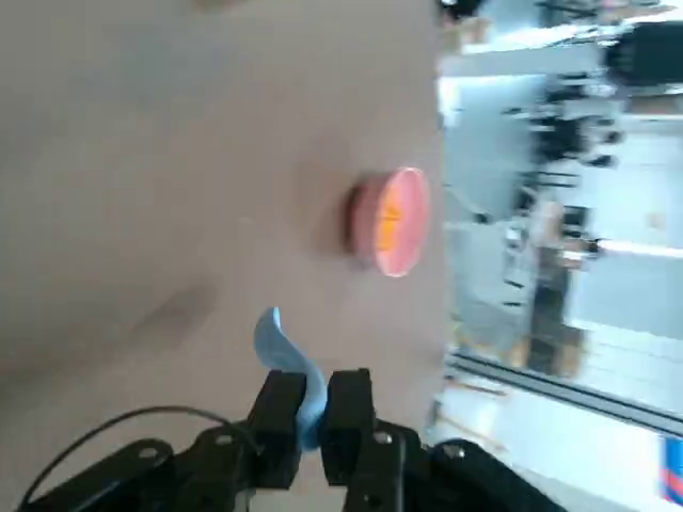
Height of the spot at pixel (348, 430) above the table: 0.207 metres.
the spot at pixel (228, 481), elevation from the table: 0.198 metres.
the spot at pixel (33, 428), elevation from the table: 0.000 metres.
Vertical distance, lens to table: 0.252 metres.
